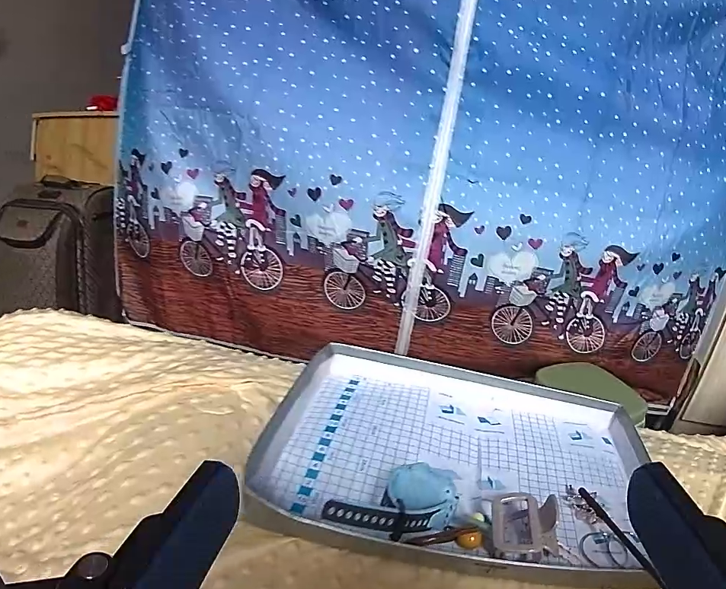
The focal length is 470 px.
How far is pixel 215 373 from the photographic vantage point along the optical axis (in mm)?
448

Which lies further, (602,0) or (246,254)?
(246,254)

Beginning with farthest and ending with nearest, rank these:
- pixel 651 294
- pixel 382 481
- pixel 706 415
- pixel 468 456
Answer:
pixel 706 415 → pixel 651 294 → pixel 468 456 → pixel 382 481

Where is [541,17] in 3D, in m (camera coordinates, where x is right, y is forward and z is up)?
(0.323, 0.756, 0.554)

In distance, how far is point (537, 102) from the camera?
32.04 inches

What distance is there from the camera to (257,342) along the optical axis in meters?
1.102

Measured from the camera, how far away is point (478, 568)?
0.276 meters

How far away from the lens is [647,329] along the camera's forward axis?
952mm

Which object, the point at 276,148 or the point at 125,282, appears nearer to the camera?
the point at 276,148

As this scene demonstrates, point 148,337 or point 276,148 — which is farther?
point 276,148

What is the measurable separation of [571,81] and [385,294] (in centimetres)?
58.9

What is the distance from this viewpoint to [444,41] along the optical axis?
803 mm

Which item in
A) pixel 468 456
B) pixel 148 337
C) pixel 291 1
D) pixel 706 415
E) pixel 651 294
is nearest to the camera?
pixel 468 456

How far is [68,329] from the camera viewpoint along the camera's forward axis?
47.6 centimetres

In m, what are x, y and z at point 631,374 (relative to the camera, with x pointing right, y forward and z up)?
(0.660, 1.008, -0.192)

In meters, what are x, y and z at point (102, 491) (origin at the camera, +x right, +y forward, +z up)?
(-0.199, 0.287, -0.138)

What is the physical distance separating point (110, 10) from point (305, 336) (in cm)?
229.8

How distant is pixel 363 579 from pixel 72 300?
1.141 m

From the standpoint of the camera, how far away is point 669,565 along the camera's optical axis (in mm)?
67

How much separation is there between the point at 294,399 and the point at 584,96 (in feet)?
2.576

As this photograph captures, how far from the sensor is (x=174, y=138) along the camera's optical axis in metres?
0.953

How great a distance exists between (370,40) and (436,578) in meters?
0.895

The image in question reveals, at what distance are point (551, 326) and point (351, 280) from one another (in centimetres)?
44.7
